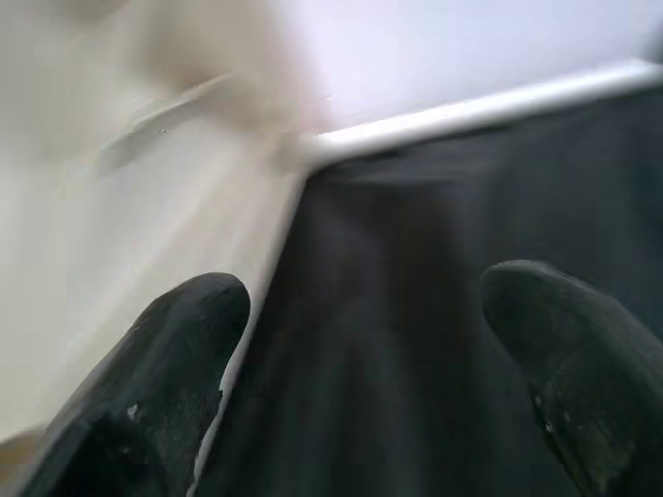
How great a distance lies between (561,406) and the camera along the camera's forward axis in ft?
0.237

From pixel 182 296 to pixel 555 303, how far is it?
70mm

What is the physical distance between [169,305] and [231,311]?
0.048ft

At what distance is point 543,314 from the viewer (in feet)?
0.260

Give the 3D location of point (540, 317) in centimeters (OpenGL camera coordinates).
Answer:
(4.0, -1.4, -8.0)

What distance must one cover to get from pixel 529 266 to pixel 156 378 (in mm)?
72

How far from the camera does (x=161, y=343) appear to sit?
0.068 m

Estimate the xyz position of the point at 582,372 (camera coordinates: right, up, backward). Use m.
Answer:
(0.041, -0.021, -0.068)

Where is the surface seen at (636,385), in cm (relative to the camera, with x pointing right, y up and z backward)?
(4.3, -2.0, -5.9)

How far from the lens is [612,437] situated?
0.204 feet

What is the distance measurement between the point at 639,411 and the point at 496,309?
3.8cm

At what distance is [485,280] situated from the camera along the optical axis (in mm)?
99

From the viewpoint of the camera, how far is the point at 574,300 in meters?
0.072

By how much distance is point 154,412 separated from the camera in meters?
0.062

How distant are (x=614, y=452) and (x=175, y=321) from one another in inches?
2.85

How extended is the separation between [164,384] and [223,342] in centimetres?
2.2

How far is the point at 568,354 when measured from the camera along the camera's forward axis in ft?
0.234

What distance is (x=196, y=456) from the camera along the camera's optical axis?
2.93 inches
